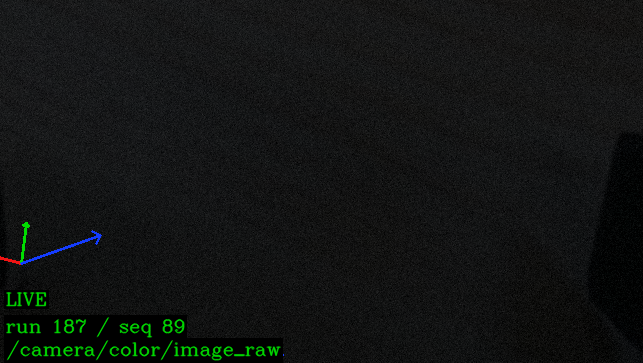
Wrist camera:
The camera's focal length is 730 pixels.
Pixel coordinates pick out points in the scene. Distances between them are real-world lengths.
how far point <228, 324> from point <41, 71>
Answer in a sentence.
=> I get 0.053 meters.
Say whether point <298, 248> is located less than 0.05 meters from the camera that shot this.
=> nope
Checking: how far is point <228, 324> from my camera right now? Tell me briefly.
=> 0.104 meters, roughly.
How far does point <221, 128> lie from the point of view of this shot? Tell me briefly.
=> About 0.116 meters from the camera.
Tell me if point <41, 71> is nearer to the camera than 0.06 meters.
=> nope
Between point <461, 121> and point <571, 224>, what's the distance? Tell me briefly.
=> About 0.023 meters apart.
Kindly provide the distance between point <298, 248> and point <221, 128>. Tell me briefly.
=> approx 0.023 meters
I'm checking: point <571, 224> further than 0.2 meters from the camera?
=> nope
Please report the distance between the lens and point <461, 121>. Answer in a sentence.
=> I'd say 0.121 meters.
